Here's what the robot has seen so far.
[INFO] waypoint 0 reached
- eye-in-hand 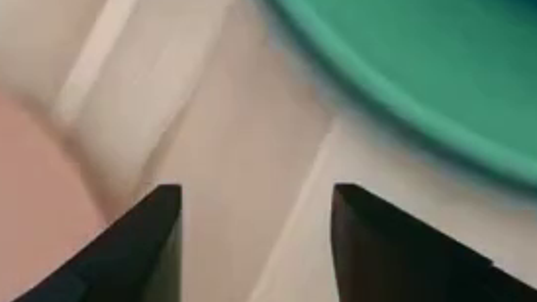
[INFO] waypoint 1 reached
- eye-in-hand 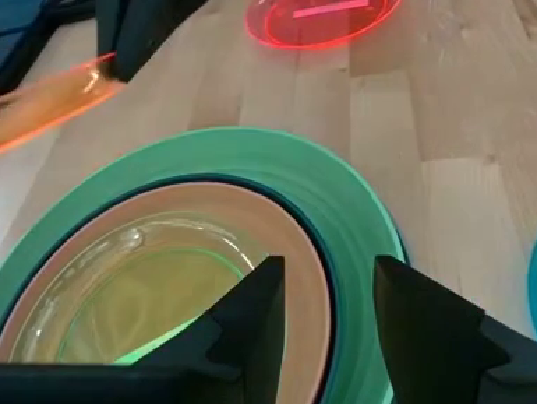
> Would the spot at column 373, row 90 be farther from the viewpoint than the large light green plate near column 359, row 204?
Yes.
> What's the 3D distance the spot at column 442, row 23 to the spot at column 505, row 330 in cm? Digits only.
37.1
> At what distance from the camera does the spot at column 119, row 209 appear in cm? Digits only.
28.7
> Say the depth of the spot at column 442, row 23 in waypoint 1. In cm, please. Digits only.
37.6
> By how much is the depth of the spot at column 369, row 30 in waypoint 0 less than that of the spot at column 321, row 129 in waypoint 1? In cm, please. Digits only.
15.6
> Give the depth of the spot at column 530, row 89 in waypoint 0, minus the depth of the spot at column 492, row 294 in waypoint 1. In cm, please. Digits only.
-4.6
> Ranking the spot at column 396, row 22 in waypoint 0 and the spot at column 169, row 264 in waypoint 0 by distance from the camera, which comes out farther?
spot at column 396, row 22 in waypoint 0
